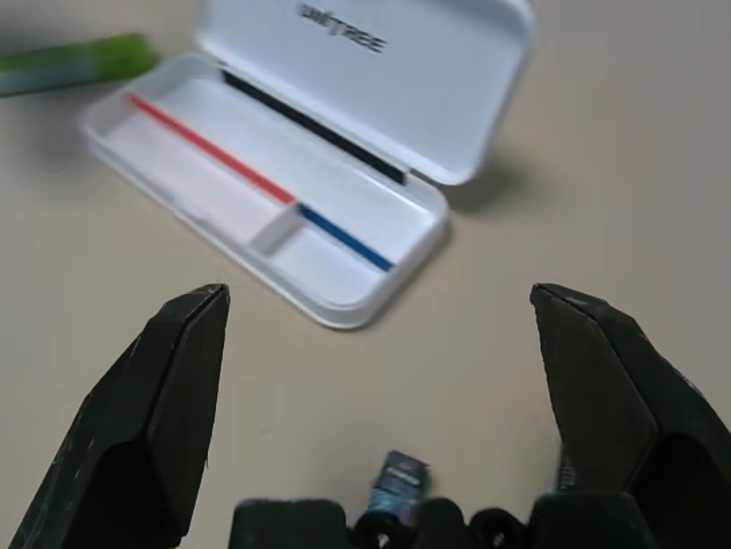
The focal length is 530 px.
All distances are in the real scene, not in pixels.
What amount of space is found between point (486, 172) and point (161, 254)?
176 millimetres

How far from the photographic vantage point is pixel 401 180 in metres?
0.270

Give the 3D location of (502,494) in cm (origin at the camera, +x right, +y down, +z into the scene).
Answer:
(5.0, 8.1, 19.8)

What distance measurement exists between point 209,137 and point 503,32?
0.553 ft

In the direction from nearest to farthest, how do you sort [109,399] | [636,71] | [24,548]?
[24,548] → [109,399] → [636,71]

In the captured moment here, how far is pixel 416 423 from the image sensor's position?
0.213m

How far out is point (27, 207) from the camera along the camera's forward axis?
10.67 inches

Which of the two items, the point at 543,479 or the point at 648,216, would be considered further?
the point at 648,216

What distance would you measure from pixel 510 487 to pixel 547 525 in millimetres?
152

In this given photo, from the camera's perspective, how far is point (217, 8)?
0.293m

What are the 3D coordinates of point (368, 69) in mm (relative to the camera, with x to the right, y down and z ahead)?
(1, -99, 255)

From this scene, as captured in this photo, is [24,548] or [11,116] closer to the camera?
[24,548]

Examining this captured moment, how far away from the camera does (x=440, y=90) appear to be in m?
0.237

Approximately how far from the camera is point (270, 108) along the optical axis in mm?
308

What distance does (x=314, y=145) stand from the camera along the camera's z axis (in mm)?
292

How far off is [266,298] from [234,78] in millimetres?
149

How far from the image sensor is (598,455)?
92 millimetres

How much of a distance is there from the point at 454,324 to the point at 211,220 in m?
0.128

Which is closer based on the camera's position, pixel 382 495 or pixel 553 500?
pixel 553 500

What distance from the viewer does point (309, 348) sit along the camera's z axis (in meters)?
0.229

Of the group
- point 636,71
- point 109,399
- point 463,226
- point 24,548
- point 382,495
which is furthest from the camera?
point 636,71

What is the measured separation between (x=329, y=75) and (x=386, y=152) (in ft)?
0.164

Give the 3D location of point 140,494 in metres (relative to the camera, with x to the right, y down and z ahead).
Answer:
(-0.036, 0.035, 0.082)
